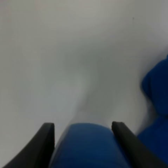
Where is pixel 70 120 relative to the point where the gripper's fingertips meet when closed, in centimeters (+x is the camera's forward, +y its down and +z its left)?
(14.5, 1.5, 1.7)

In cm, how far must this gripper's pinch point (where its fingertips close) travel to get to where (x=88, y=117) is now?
14.7

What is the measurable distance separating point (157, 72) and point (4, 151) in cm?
20.3

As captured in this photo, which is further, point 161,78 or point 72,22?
point 72,22

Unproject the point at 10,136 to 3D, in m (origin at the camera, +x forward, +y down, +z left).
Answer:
(0.260, 0.064, 0.090)

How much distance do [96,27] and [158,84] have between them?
0.114 meters

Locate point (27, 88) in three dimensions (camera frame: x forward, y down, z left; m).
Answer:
(0.274, 0.006, 0.073)

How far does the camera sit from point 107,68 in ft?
0.922

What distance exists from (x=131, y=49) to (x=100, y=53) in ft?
0.139

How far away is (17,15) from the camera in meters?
0.297

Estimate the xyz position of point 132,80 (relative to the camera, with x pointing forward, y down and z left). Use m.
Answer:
(0.278, -0.004, -0.063)

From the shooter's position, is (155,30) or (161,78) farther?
(155,30)

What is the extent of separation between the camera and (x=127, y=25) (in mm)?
294

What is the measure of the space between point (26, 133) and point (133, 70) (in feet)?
0.516

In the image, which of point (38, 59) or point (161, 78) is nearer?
point (161, 78)

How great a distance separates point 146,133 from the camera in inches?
9.42

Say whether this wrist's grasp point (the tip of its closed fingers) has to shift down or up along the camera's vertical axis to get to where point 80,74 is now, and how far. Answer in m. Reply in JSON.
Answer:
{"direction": "up", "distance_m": 0.042}

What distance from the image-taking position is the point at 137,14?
29.8 cm

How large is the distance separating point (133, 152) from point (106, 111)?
18.2cm

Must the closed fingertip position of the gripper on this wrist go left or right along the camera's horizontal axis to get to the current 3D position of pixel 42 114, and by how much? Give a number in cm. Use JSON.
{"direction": "left", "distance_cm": 5.2}

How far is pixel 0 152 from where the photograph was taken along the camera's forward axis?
0.839 ft

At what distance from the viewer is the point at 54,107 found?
10.58 inches

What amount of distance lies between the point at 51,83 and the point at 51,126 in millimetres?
170

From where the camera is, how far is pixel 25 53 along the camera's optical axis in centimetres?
28.4

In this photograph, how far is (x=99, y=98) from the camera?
272 mm
